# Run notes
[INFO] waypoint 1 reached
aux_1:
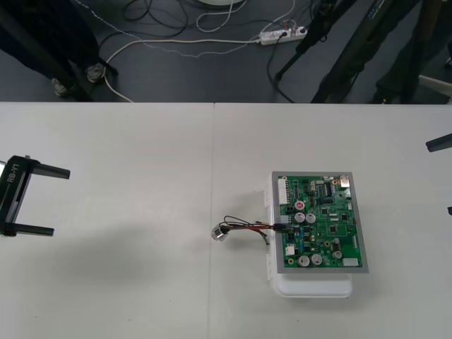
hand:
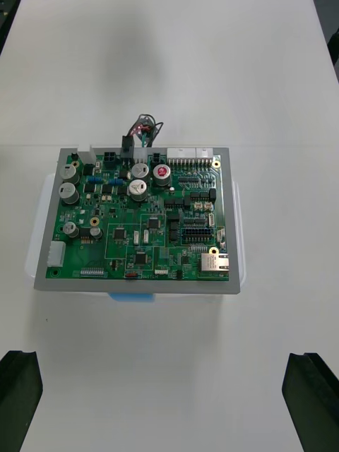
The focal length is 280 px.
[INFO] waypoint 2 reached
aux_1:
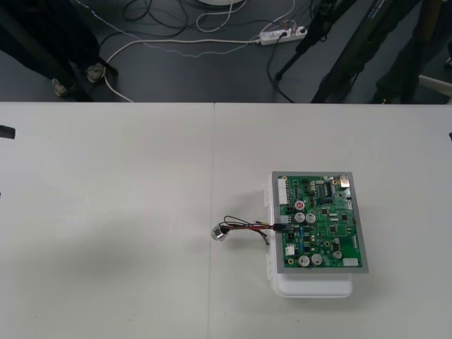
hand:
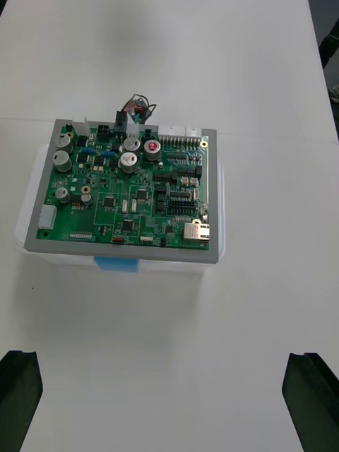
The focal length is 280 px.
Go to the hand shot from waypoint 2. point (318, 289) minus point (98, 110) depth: -4.6 in
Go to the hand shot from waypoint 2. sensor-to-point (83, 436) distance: 13.1 in
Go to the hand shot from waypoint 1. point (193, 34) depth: 24.0 in
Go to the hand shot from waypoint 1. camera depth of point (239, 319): 14.7 in
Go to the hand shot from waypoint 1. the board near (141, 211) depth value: 11.1 in
